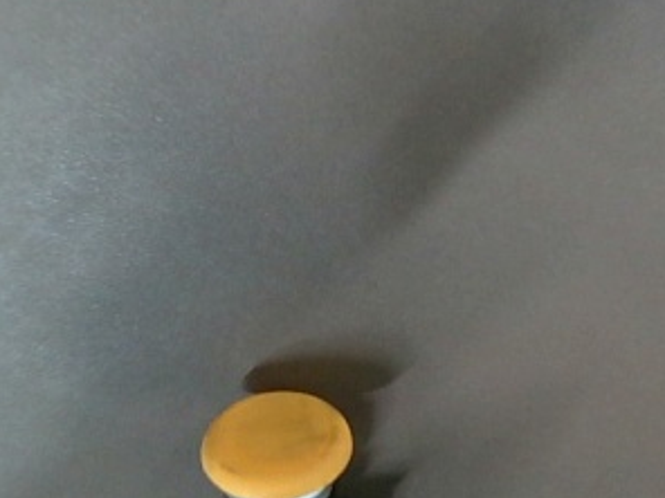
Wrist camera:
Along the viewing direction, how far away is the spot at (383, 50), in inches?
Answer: Approx. 7.9 in.
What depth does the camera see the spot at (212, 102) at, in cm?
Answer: Approx. 20.9 cm.
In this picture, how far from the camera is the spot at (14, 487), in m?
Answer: Approx. 0.272 m.
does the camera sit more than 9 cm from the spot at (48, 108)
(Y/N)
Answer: Y.
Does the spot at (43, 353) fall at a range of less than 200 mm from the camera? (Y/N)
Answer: N.
